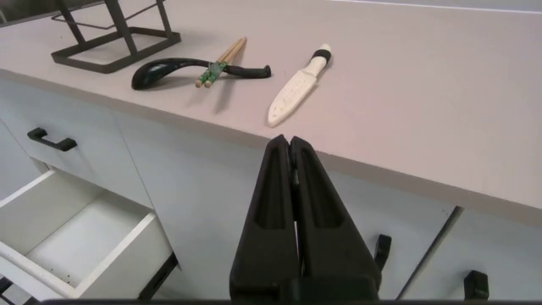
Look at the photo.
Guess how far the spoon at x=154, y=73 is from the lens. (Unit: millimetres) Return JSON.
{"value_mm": 314}
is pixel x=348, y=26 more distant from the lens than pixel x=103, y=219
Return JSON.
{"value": false}
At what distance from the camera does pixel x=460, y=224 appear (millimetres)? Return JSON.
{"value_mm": 242}
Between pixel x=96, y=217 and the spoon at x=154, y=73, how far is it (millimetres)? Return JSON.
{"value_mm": 549}
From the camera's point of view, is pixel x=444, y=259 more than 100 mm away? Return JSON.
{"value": true}
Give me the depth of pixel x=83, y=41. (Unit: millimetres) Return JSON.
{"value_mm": 433}
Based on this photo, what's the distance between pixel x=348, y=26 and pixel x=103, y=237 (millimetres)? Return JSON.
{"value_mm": 720}
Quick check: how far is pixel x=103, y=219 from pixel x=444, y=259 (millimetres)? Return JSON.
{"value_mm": 723}
